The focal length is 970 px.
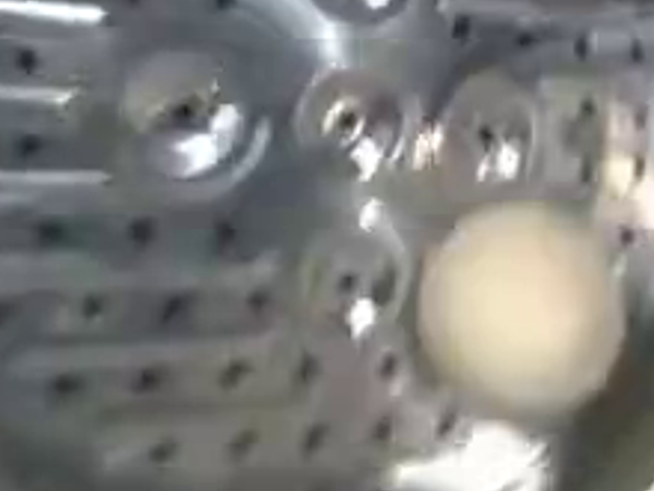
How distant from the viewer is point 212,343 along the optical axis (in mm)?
320

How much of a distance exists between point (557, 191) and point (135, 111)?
0.14m

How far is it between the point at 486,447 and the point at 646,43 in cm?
15.8

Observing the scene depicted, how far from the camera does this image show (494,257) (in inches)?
12.44

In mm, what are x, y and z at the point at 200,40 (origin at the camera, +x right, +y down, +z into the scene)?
(-35, -60, 315)

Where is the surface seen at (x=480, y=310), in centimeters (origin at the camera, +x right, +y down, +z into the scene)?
(4.9, 2.1, 31.2)

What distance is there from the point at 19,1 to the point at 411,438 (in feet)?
0.58

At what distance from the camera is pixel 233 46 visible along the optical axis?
0.32 m

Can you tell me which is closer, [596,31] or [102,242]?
[102,242]

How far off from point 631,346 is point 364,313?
0.322 feet

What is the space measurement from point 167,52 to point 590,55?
0.476 ft

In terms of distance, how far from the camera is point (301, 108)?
326 mm

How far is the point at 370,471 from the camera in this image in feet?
1.09

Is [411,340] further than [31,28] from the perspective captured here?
Yes

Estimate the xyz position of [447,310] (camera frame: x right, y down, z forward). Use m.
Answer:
(0.040, 0.021, 0.320)

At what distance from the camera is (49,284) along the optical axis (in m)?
0.30

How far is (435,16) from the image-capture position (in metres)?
0.34

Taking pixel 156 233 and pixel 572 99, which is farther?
pixel 572 99

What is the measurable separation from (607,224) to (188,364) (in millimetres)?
155

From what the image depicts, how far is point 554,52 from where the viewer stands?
34.8 centimetres

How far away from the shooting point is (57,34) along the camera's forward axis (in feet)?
0.99
